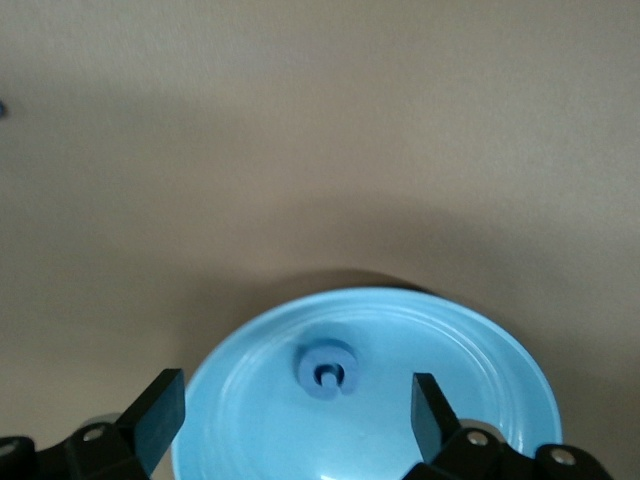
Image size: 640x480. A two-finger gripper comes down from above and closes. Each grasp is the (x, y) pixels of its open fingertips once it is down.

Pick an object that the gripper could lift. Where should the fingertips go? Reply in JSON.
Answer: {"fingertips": [[279, 366], [379, 366]]}

